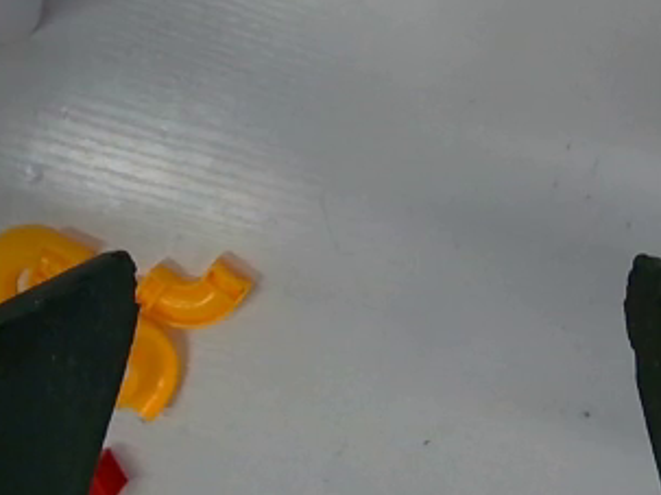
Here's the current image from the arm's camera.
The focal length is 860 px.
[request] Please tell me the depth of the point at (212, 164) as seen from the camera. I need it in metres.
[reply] Looks like 0.299 m.
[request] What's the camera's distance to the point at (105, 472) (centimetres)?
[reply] The point at (105, 472) sits about 33.9 cm away.
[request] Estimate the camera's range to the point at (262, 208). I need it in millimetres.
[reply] Somewhere near 301 mm.
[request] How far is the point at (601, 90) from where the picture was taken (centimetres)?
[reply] That's 26.8 cm.
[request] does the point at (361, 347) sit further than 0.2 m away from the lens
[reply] Yep.
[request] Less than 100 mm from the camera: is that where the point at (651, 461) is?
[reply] Nope.
